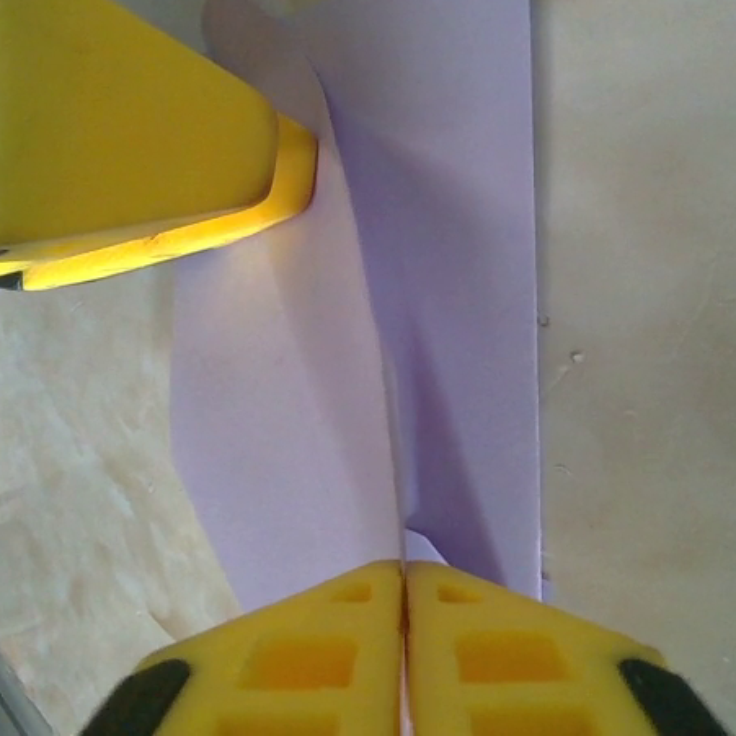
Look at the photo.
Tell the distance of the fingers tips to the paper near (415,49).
About 88 millimeters straight-line.

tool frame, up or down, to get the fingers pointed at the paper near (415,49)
Go up.

